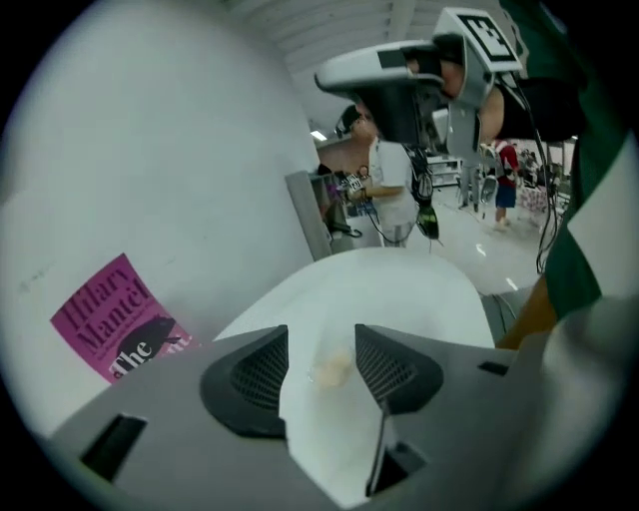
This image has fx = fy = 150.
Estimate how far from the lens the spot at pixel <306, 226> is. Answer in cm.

approximately 84 cm

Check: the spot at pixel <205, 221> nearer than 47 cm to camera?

yes

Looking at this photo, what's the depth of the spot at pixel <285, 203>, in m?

approximately 0.73 m

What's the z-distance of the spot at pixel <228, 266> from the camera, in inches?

approximately 16 in

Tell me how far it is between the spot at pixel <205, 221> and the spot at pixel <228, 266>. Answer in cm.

approximately 14 cm

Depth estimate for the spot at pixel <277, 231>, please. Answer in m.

approximately 0.65 m

